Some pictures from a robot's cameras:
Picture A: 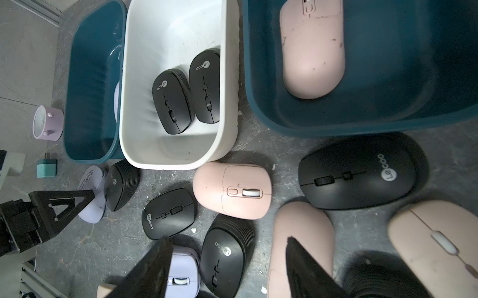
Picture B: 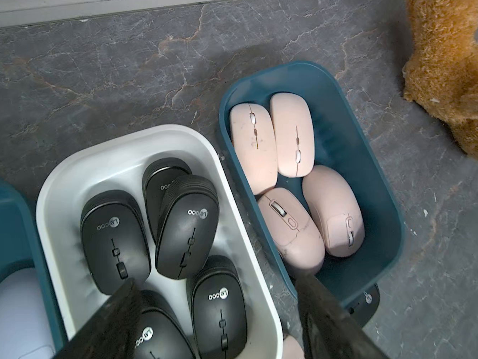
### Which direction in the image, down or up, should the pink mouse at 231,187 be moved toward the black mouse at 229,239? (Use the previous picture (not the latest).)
down

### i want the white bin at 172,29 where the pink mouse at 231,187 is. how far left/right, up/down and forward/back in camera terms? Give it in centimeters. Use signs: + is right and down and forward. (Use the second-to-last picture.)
[9.9, 22.8, -9.4]

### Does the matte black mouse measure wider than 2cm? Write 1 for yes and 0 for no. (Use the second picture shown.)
1

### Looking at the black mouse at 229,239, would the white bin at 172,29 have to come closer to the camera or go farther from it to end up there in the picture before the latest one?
closer

